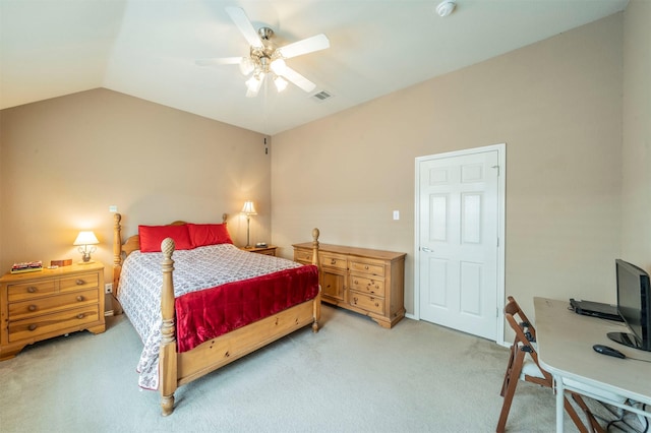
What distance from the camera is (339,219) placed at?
395 centimetres

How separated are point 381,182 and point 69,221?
3.91m

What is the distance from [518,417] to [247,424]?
5.91ft

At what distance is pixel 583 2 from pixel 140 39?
3.63 meters

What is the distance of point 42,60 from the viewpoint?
2.11 meters

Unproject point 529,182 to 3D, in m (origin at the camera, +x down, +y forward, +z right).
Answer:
(-0.33, 2.38, 1.95)

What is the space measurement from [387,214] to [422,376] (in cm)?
190

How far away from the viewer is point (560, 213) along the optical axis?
224 centimetres

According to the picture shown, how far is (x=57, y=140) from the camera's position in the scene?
9.58 ft

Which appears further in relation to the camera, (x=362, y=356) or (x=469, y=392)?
(x=362, y=356)

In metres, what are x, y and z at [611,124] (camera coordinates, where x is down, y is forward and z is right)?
(-0.75, 2.03, 2.34)

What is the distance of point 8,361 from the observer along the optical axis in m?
2.26

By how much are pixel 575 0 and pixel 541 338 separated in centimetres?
246

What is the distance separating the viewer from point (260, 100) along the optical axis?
3480 millimetres

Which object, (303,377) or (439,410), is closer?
(439,410)

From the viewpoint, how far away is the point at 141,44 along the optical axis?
90.4 inches

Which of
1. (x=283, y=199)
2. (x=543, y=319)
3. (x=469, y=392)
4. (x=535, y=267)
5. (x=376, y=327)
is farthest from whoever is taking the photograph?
(x=283, y=199)

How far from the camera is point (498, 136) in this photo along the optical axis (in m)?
2.54

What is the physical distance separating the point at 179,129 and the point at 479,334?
4.86 meters

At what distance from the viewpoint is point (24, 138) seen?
2738 millimetres

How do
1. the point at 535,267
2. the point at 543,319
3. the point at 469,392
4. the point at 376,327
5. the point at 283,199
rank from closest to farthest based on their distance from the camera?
1. the point at 543,319
2. the point at 469,392
3. the point at 535,267
4. the point at 376,327
5. the point at 283,199

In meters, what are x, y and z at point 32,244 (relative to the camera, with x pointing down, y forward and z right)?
(0.31, 2.77, -3.27)

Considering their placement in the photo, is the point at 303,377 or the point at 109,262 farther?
the point at 109,262
